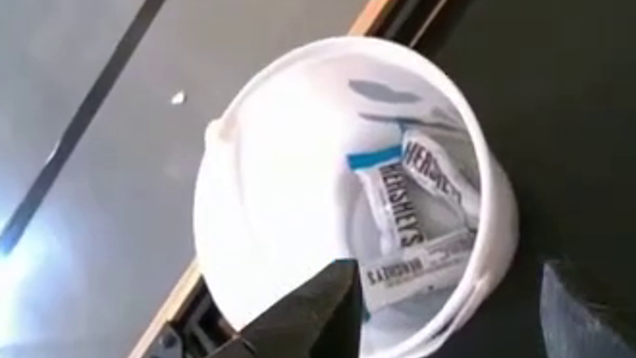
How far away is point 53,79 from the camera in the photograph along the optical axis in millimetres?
2092

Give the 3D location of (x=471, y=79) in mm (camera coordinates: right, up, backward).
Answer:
(93, 60, -368)

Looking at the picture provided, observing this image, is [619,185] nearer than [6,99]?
Yes

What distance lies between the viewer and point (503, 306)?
33.5 centimetres

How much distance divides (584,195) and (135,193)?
1.618 metres

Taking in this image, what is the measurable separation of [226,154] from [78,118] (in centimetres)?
180.9

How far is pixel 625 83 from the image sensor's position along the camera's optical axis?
12.50 inches

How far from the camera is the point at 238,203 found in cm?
33.0

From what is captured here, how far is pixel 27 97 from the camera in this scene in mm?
2148

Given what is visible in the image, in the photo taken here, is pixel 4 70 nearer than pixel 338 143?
No

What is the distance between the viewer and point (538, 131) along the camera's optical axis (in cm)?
34.0

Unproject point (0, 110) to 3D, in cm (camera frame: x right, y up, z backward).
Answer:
(-104.0, 22.7, -222.0)

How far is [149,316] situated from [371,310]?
1.471 meters

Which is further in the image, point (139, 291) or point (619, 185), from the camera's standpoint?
point (139, 291)

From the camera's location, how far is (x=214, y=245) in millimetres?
313

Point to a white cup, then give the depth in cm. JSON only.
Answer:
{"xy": [355, 199], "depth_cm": 37.7}

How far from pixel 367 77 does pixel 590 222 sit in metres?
0.140

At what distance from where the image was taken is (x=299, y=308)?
3.30 inches
